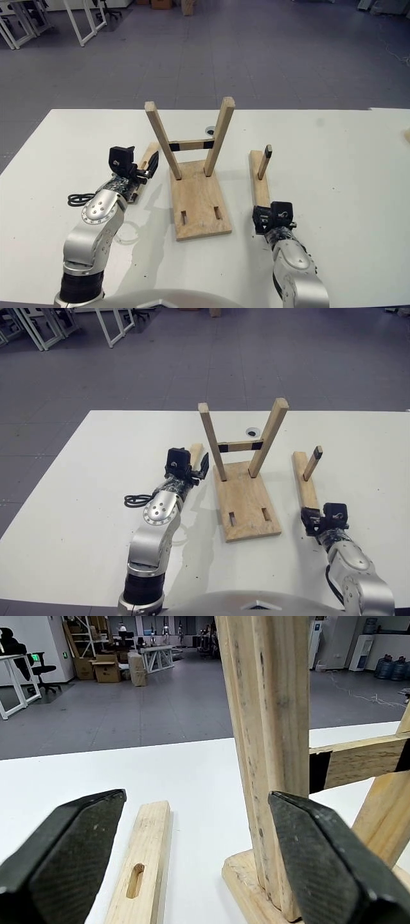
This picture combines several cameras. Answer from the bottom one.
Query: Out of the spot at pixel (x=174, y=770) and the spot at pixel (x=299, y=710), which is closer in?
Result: The spot at pixel (x=299, y=710)
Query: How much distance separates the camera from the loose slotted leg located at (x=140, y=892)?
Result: 17.1 centimetres
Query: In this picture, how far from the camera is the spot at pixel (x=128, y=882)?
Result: 18.0 centimetres
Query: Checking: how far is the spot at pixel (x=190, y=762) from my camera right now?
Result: 40.4 centimetres
